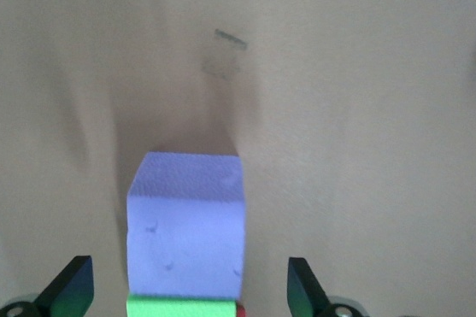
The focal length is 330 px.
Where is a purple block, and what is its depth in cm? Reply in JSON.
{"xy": [186, 196], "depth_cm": 16.0}
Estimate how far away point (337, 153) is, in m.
0.210
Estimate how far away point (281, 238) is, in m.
0.233
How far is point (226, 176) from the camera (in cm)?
18.3
